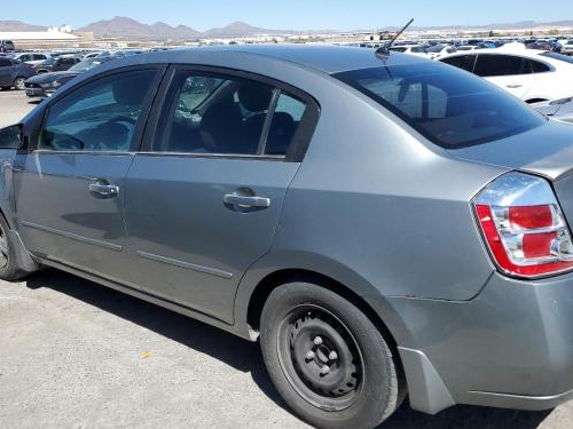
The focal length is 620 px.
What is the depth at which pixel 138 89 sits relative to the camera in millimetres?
3633

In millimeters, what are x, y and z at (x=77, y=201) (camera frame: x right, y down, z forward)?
(-1262, -76, 3821)

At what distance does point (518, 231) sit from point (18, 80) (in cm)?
3344

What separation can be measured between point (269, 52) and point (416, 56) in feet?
3.23

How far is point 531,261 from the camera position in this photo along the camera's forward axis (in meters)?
2.22

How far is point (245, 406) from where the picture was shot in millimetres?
3169

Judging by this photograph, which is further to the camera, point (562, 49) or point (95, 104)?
point (562, 49)

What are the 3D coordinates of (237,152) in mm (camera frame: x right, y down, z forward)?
(-237, -302, 3053)

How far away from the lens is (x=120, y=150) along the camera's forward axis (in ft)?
11.8

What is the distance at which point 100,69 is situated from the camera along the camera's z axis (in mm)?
3920

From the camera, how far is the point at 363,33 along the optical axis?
4.90m

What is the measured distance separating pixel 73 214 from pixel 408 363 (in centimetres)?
236

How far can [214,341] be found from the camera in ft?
12.9

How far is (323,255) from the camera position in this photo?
2589mm

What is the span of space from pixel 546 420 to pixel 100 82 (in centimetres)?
315

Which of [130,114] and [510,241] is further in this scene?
[130,114]

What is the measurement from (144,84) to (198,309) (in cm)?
132

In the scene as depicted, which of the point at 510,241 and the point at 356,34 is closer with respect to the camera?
the point at 510,241

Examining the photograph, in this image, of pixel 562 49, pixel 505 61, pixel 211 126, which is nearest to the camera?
pixel 211 126

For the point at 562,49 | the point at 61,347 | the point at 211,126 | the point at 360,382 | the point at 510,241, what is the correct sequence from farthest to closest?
the point at 562,49 > the point at 61,347 > the point at 211,126 > the point at 360,382 > the point at 510,241

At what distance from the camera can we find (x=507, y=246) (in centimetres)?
222

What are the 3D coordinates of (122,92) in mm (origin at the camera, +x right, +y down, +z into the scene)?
(-982, -733, 3775)

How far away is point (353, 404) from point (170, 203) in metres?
1.36
